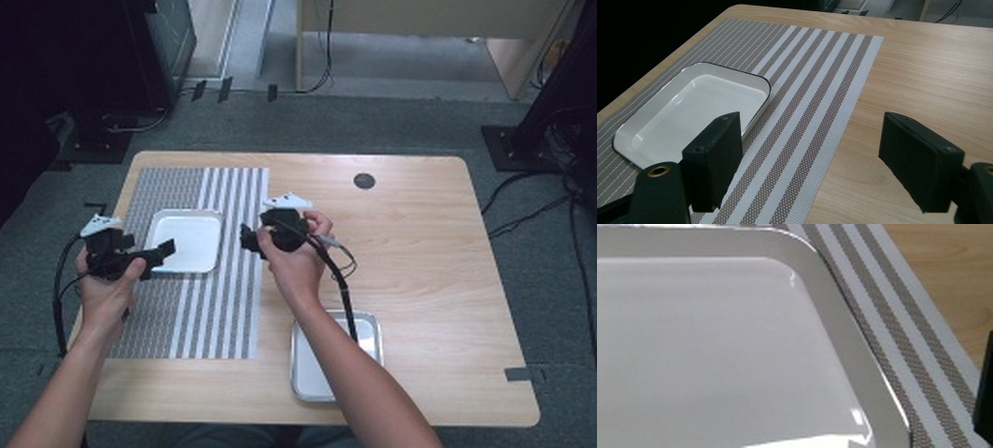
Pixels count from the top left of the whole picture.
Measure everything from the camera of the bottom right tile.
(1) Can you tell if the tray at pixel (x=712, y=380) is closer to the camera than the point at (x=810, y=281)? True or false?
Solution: True.
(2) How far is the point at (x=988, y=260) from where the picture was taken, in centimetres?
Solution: Roughly 35.2 centimetres.
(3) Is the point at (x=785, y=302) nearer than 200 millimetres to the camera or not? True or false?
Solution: False.
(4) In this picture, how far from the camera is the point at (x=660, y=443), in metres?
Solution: The camera is 0.168 metres from the point at (x=660, y=443).
